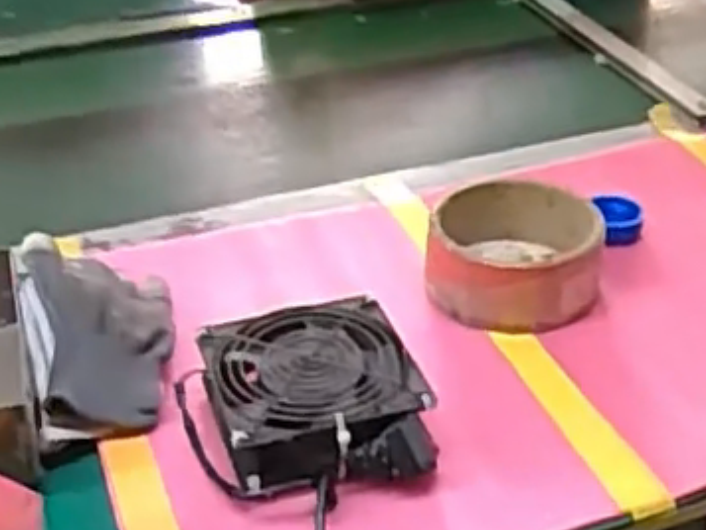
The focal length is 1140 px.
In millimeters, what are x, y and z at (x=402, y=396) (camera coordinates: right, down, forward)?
(29, 76, 656)

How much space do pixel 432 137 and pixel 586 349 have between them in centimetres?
34.2

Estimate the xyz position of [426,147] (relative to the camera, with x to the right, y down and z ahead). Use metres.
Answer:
(0.069, -0.109, 1.073)

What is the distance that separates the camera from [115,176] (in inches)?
40.15

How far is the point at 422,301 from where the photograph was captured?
82.6cm

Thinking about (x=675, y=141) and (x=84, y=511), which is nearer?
(x=84, y=511)

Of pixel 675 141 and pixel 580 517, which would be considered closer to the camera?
pixel 580 517

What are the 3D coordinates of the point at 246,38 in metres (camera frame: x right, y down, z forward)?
(-0.117, -0.249, 1.284)

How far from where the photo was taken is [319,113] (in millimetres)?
1101

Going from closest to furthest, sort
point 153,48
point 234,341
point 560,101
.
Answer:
point 234,341, point 560,101, point 153,48

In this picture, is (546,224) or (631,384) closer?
(631,384)

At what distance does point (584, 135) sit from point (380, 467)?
49.9 centimetres

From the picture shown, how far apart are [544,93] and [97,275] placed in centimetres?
55.7

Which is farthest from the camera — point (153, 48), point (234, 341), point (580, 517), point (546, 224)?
point (153, 48)

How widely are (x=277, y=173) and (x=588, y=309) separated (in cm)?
33.1

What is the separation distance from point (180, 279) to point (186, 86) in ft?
1.164

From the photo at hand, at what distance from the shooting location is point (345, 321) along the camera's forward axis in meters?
0.728

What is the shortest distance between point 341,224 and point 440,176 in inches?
4.76

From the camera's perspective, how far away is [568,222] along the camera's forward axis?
2.860ft

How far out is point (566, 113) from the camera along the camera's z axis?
3.609 ft

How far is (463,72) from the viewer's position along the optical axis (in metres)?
1.188

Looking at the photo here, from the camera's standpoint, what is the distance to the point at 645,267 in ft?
2.852

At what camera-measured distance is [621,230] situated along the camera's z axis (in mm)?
883
